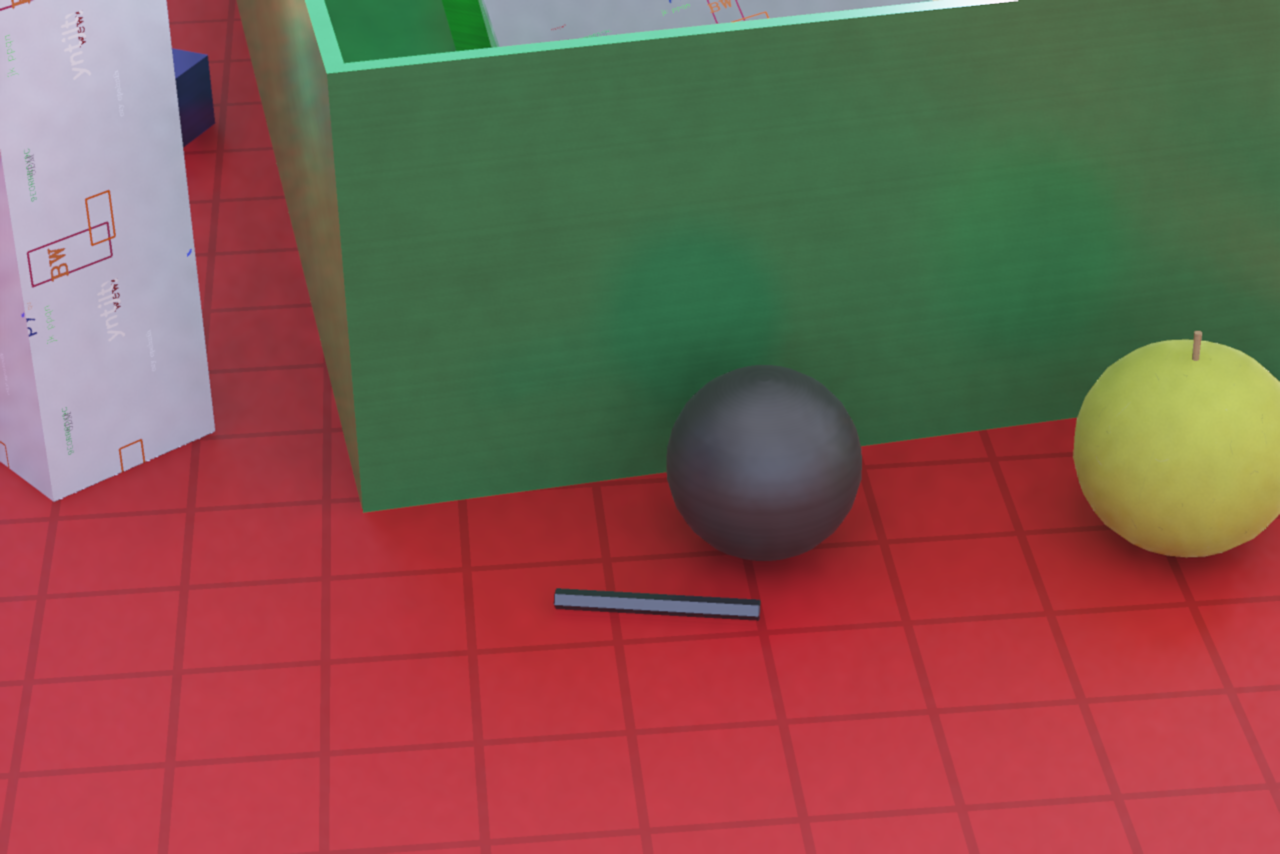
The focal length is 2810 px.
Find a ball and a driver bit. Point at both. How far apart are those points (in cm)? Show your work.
Ball: pixel (764, 463), depth ≈ 92.4 cm
Driver bit: pixel (657, 604), depth ≈ 93.8 cm
Offset in the image plane ≈ 5.9 cm
Depth offset = 93.8 - 92.4 = 1.4 cm
Distance = √(offset in the image plane² + depth offset²) = √(5.9² + 1.4²) = 6.1 cm
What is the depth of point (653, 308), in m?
0.979
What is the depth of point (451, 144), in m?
0.929
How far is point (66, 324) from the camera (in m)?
0.977
